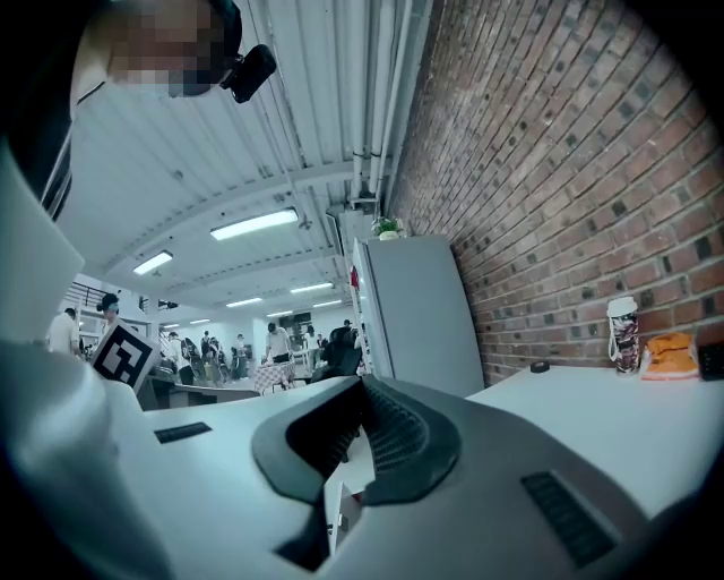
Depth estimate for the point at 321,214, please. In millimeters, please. Roughly 2440 mm
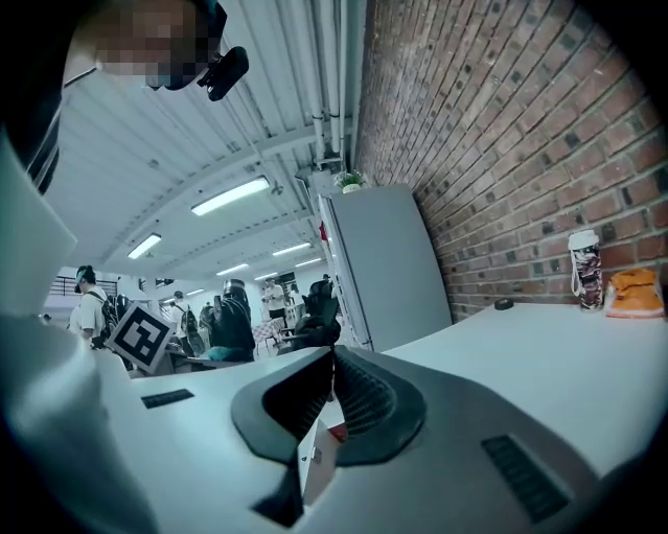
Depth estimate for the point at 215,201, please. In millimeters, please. Roughly 1689 mm
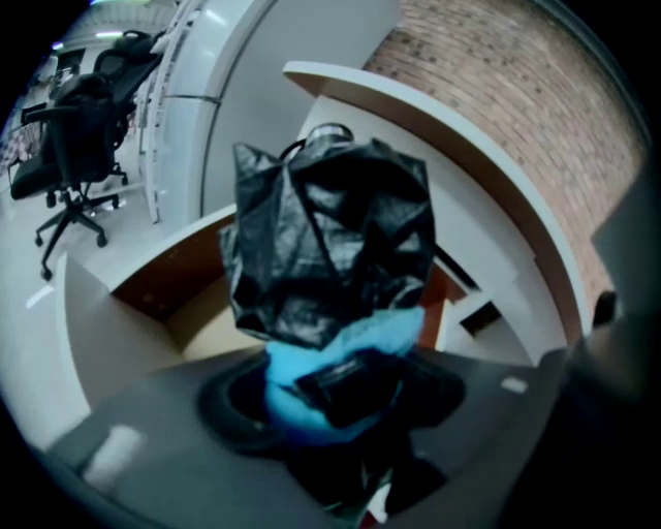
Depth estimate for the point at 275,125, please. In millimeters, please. Roughly 379 mm
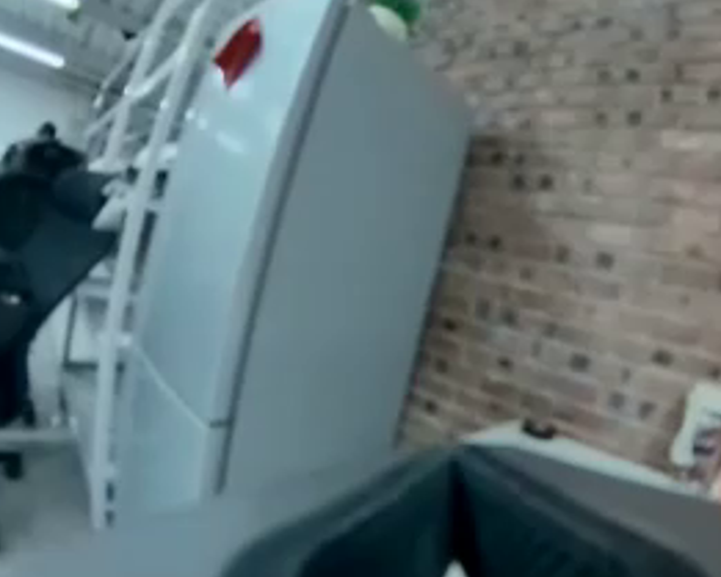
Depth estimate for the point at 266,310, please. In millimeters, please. Roughly 730 mm
